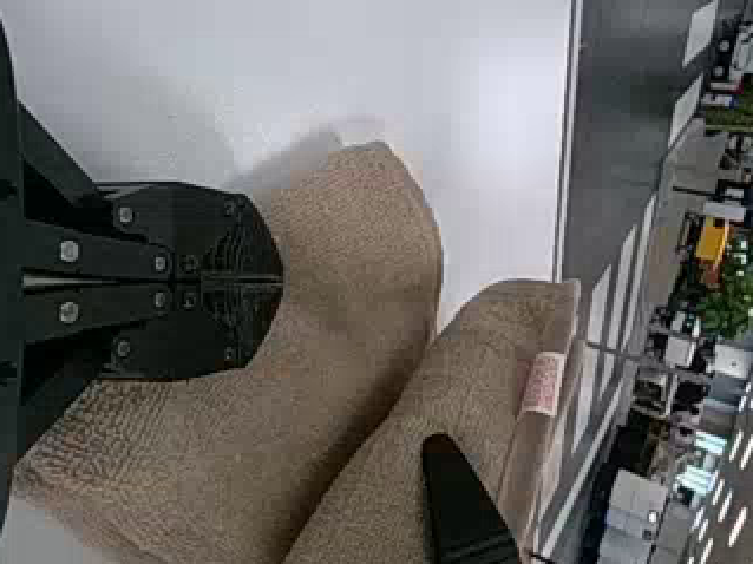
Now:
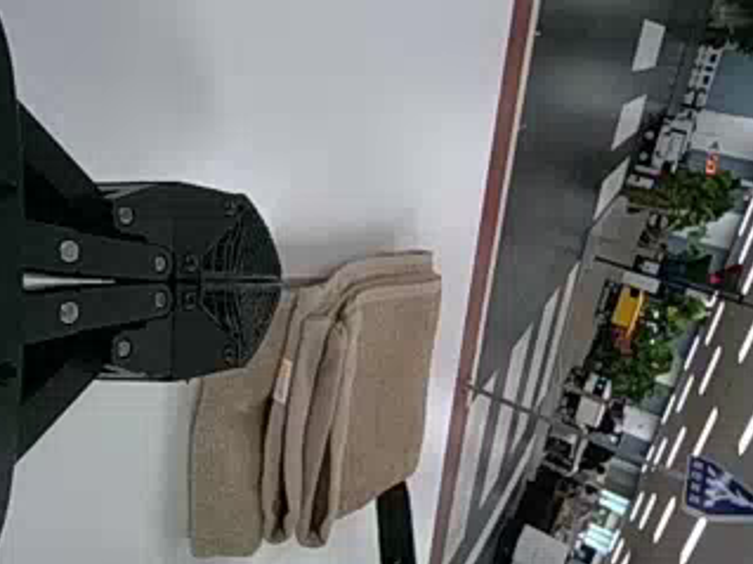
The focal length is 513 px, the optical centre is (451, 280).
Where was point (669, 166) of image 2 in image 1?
[749, 78]
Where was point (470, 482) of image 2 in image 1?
[561, 430]
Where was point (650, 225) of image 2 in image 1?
[730, 149]
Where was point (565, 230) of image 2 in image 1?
[637, 163]
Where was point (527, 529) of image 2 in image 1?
[622, 473]
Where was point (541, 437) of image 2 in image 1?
[630, 380]
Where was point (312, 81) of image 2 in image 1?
out of view
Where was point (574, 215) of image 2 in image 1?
[646, 148]
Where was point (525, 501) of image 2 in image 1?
[618, 446]
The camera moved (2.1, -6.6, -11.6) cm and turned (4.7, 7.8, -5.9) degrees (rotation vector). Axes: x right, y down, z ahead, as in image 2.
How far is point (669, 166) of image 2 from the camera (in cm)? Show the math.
Match in image 1: (749, 78)
Lens distortion: small
Without the rotation = (749, 78) rotated by (-4.7, -7.8, 5.9) degrees = (671, 162)
Parallax in y = 162 - 166 = -4 px, too small to triangulate
Depth ≈ 900.6 cm
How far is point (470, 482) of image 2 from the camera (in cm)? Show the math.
Match in image 1: (561, 430)
Lens distortion: small
Without the rotation = (561, 430) rotated by (-4.7, -7.8, 5.9) degrees = (474, 481)
Parallax in x = 474 - 470 = 4 px, too small to triangulate
Depth ≈ 498.1 cm
